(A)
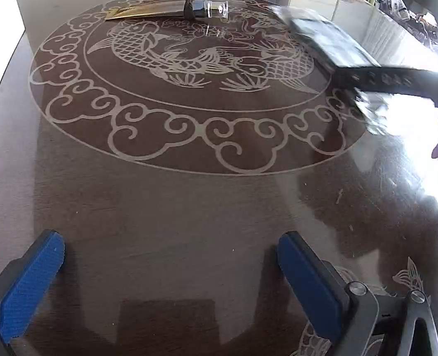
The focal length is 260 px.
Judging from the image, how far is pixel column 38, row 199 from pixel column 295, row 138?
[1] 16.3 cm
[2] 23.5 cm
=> 1
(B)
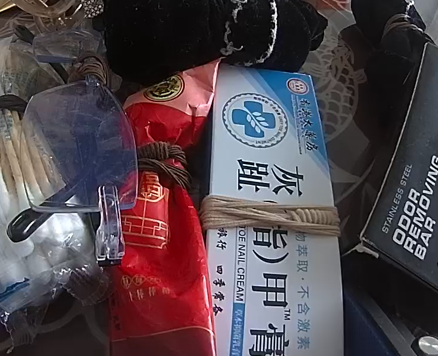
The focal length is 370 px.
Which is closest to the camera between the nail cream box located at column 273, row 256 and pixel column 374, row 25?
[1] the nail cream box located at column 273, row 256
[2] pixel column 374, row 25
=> 1
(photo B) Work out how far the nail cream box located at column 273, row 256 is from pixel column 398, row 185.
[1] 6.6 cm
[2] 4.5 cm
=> 2
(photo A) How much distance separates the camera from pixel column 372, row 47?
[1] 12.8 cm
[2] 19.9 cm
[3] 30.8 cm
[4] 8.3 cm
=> 3
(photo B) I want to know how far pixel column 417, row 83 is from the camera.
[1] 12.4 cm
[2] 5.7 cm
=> 1
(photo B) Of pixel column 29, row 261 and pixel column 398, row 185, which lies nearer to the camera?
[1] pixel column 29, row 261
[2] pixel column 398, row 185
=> 1
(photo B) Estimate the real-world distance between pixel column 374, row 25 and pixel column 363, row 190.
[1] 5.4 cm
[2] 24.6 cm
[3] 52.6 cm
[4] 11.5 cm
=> 4
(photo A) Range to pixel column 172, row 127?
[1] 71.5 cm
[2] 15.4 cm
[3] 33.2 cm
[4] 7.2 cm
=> 2
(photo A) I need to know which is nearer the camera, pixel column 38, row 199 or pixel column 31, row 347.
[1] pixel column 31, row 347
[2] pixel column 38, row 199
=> 1
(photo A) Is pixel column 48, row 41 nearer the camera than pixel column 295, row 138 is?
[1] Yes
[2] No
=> 2
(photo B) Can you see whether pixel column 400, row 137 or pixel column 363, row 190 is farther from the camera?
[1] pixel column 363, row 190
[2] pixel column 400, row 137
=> 1
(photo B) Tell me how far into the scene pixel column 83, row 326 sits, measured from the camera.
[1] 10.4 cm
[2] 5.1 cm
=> 1
